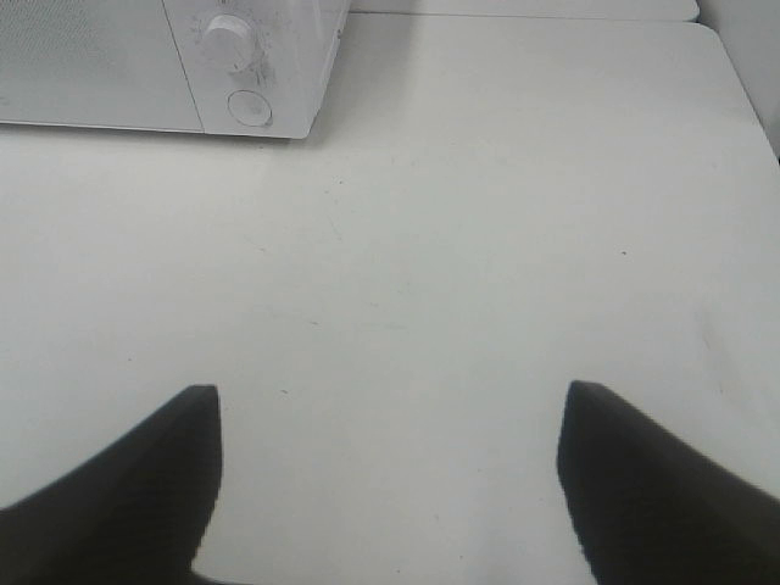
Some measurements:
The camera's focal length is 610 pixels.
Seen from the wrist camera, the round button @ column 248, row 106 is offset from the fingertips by 4 inches left.
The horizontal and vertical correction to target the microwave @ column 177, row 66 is 6 inches left and 2 inches up.
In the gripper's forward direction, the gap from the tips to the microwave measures 16 inches.
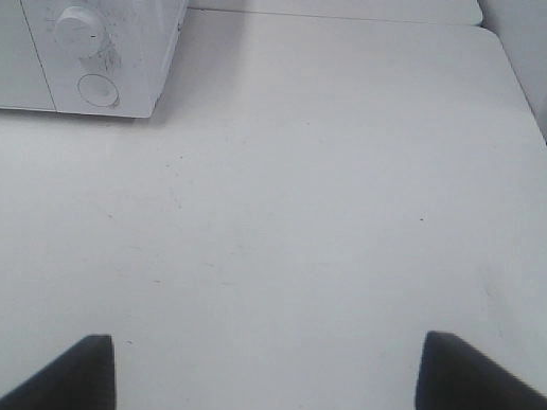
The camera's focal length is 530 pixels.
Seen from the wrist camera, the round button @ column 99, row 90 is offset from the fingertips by 6 inches left.
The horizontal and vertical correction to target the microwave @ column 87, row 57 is 6 inches left and 2 inches up.
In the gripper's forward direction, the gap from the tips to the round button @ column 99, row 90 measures 16 inches.
